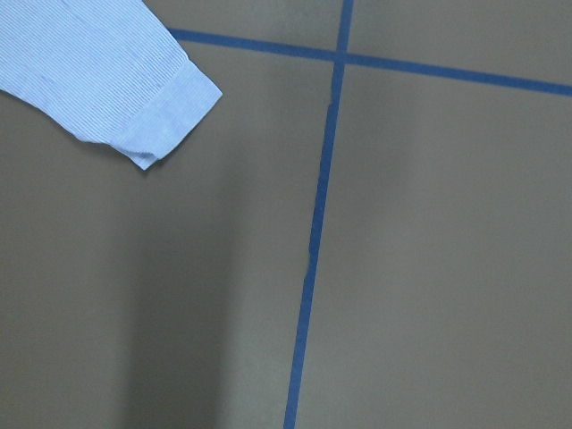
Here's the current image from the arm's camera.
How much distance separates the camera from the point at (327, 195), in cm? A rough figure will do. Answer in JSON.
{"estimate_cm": 38}
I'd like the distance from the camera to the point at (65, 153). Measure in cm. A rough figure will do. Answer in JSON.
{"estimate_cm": 38}
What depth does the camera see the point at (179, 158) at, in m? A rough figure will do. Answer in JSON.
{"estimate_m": 0.38}
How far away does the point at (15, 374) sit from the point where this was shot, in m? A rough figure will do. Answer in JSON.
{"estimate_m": 0.37}
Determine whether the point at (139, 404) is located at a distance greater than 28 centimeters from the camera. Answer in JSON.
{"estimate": true}
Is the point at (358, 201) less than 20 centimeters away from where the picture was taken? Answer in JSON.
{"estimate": false}
